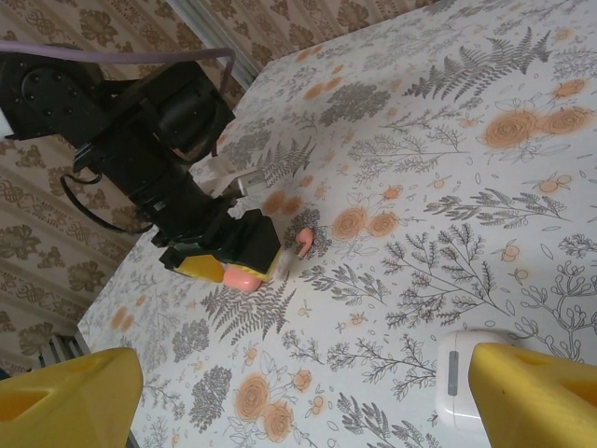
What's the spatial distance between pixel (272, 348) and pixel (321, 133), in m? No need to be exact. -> About 0.31 m
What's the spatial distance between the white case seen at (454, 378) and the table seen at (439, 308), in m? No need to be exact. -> About 0.06 m
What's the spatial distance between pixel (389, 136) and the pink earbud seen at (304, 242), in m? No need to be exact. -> About 0.16 m
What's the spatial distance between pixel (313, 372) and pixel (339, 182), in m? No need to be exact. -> About 0.22 m
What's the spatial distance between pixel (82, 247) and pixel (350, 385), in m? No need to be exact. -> About 0.67 m
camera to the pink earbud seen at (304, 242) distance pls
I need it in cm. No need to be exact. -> About 40 cm
